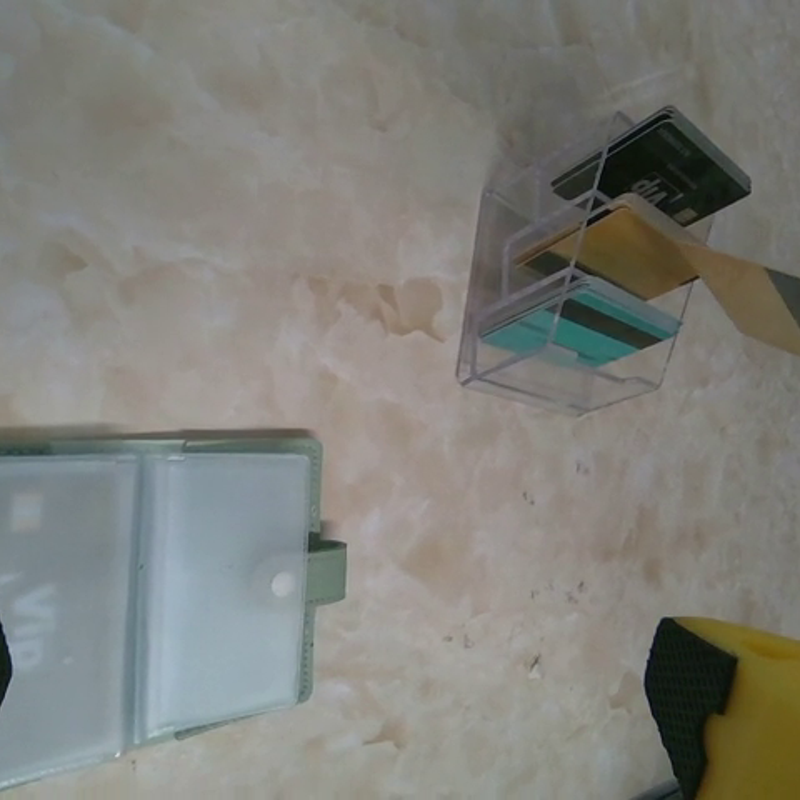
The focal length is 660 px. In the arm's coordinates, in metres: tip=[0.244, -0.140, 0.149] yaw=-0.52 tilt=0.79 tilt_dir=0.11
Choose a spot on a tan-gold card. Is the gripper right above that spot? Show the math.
Tan-gold card: at (709, 270)
Spot straight below the gripper: (55, 512)
Error right in the picture ≈ 0.248 m
Error up in the picture ≈ 0.089 m
Picture right, in the arm's axes = (cos(yaw), sin(yaw)) = (cos(-0.52), sin(-0.52)) = (0.868, -0.497)
Picture up, in the arm's axes = (-sin(yaw), cos(yaw)) = (0.497, 0.868)
Move = error right × picture right + error up × picture up = 0.248 × (0.868, -0.497) + 0.089 × (0.497, 0.868) = (0.259, -0.046) m
Goal = tip + move = (0.244, -0.140) + (0.259, -0.046) = (0.503, -0.186) m
Length of the move = √(0.259² + (-0.046)²) = 0.263 m
Lined up (within 0.02 m)? 0.263 ≥ 0.02, so no
